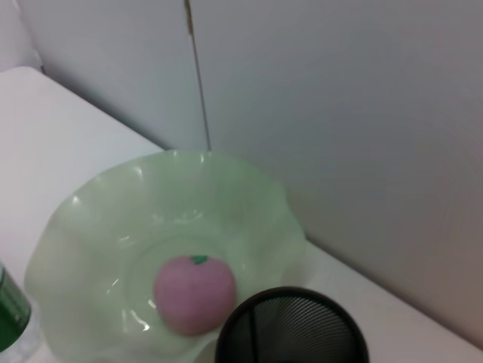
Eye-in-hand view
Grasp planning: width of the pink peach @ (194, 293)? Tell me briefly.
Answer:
Around 6.4 cm across.
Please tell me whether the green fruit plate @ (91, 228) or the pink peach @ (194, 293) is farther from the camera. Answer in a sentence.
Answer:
The green fruit plate is the farther one.
